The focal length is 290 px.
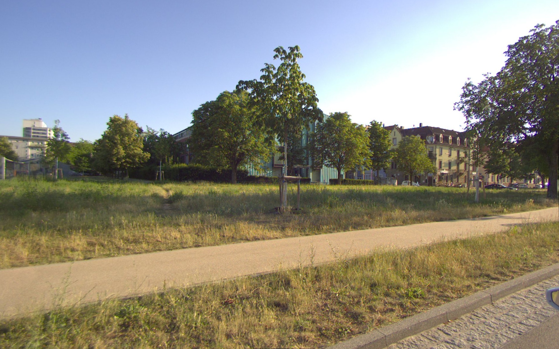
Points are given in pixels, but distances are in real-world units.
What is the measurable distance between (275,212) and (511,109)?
21.0m

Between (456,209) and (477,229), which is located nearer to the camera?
(477,229)

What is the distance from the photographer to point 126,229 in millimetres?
6310

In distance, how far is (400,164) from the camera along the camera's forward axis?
5037 centimetres

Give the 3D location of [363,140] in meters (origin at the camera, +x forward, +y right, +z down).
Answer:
(40.73, 11.65, -4.89)

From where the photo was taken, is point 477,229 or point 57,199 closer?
point 477,229

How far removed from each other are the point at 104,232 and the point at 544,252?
9241mm

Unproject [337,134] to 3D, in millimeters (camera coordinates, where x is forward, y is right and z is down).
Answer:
(39388, 7634, -5621)

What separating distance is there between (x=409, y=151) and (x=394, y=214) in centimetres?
4363

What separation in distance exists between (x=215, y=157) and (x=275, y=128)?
25815 mm

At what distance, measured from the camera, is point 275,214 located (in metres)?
8.84

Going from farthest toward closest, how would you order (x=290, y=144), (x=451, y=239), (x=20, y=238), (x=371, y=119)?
(x=371, y=119) > (x=290, y=144) > (x=451, y=239) > (x=20, y=238)

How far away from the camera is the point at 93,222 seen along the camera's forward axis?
666 centimetres

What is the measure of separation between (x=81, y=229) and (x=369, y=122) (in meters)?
46.6

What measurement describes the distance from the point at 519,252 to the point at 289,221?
4969 mm

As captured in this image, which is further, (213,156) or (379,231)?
(213,156)

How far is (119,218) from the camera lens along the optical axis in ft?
25.3

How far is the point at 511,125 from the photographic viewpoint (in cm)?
2079

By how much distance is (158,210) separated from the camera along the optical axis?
10.4 metres

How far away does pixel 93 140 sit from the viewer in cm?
6773

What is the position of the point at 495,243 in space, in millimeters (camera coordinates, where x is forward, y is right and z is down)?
(6347, 4727, 1420)

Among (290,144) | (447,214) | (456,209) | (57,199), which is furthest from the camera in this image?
(290,144)

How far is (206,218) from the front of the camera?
295 inches
